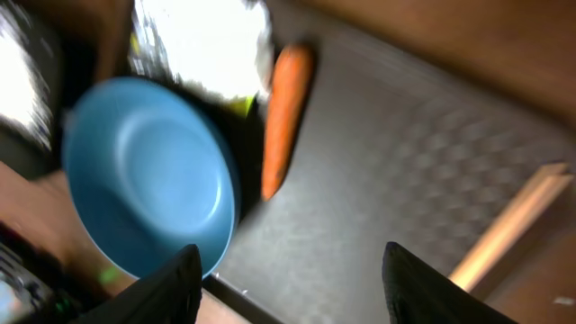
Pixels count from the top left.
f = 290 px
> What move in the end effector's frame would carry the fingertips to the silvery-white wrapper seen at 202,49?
7.1 cm left, 5.5 cm up, 19.0 cm forward.
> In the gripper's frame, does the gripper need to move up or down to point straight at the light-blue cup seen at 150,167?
Down.
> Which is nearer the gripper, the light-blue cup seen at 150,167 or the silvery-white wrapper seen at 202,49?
The silvery-white wrapper.
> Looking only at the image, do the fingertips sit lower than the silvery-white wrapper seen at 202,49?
Yes.
